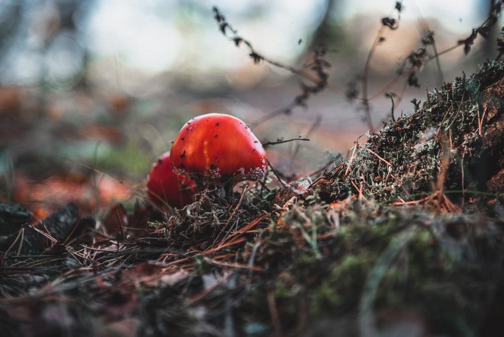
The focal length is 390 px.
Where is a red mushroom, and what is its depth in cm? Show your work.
Pixel: (217, 150)
Endpoints: (173, 144), (265, 157)
Apparent span = sqrt((265 - 173)^2 + (157 - 144)^2) = 93 px
True span ≈ 6.5 cm
Depth = focal length * true span / apparent span = 390 * 6.5 / 93 = 27.3 cm
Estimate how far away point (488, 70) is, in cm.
25.3
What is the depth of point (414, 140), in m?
0.262
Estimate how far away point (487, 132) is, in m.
0.239
